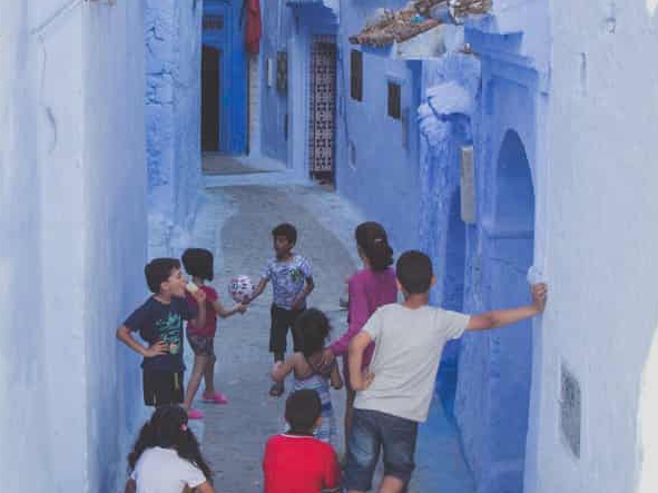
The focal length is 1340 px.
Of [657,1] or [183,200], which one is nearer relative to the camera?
[657,1]

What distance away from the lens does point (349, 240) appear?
55.6 feet

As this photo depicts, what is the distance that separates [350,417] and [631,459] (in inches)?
85.6

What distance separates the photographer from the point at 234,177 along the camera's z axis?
22867mm

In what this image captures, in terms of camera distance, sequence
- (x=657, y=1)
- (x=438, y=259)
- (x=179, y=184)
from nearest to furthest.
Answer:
(x=657, y=1) < (x=438, y=259) < (x=179, y=184)

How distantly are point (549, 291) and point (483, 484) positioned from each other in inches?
105

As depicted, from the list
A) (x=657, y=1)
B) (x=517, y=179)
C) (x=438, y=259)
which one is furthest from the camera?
(x=438, y=259)

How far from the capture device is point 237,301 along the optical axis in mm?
9021

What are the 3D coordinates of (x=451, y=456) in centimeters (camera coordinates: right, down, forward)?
(87, 148, 965)

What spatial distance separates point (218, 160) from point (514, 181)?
694 inches

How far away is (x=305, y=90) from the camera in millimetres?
22975

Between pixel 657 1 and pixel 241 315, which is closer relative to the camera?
pixel 657 1

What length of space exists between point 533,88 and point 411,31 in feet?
9.51

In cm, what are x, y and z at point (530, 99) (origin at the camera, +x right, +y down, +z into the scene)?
(110, -80, 728)

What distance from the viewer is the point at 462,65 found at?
10901 mm

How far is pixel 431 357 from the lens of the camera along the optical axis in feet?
20.9

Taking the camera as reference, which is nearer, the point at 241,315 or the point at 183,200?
the point at 241,315

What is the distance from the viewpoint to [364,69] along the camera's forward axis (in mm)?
18482

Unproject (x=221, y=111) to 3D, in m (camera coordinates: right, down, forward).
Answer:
(-2.21, -2.76, 27.30)

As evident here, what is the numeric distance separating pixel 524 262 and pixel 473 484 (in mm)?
1564

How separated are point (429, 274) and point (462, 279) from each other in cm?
434

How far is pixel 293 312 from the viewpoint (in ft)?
31.3

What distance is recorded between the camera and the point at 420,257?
6220 mm
